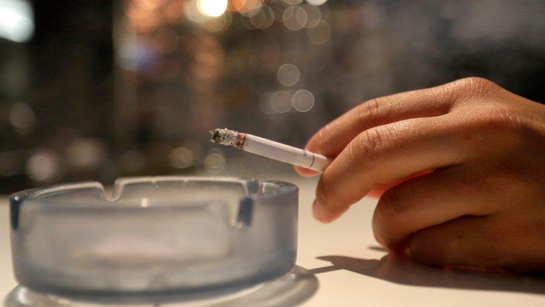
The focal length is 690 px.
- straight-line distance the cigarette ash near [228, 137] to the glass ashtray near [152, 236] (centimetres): 7.1
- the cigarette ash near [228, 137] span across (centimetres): 0.7
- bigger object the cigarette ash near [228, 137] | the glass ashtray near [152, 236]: glass ashtray
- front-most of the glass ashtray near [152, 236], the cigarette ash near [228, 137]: glass ashtray
